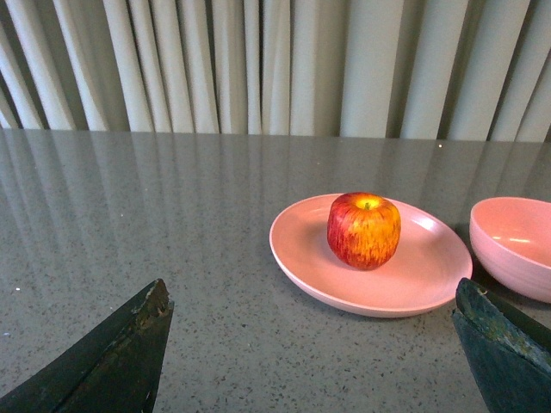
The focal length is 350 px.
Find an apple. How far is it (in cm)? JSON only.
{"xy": [364, 223], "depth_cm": 30.6}
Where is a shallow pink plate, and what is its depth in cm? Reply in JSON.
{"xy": [417, 281], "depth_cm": 32.5}
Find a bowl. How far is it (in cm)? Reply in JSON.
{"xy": [510, 228], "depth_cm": 37.3}
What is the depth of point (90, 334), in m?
0.07
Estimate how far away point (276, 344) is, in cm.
26.5
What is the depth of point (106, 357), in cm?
6.8
